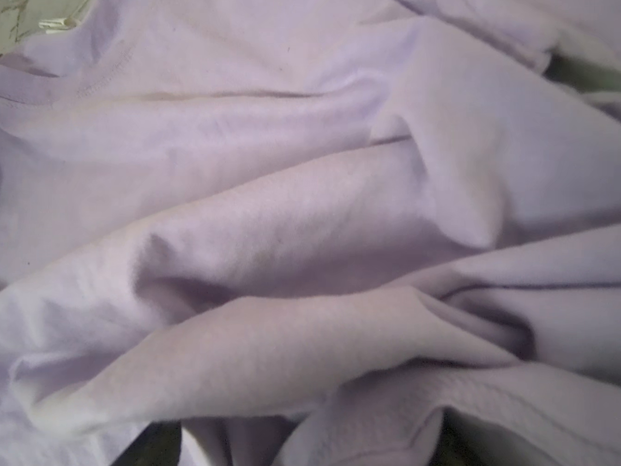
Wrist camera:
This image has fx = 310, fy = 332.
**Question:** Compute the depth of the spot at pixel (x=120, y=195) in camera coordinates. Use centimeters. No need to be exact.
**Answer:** 17 centimeters

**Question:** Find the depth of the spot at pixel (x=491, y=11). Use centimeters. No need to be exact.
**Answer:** 12 centimeters

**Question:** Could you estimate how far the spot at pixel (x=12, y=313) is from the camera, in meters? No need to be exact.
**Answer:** 0.13 meters

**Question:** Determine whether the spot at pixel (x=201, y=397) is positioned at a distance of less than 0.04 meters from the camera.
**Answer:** no

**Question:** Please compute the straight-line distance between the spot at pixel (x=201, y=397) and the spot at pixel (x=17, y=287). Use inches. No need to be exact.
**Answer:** 5 inches

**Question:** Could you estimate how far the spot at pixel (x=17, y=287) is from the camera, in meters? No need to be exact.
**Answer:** 0.13 meters

